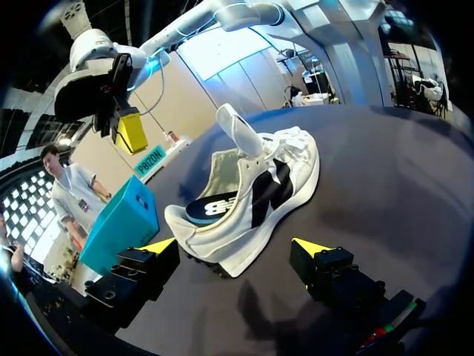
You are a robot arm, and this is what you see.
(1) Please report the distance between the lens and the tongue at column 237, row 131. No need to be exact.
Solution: Approx. 160mm
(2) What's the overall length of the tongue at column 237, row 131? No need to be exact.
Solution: Approx. 76mm
